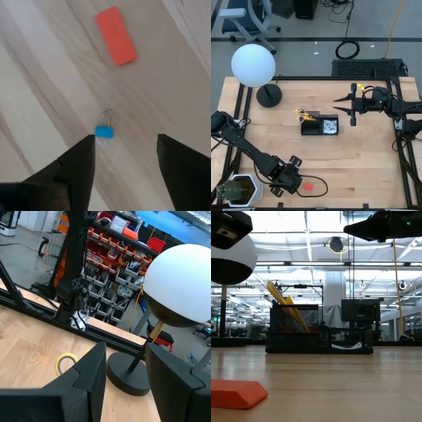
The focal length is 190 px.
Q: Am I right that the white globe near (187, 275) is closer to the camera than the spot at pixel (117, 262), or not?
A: Yep
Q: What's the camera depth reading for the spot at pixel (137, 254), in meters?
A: 2.11
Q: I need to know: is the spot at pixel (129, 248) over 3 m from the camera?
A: Nope
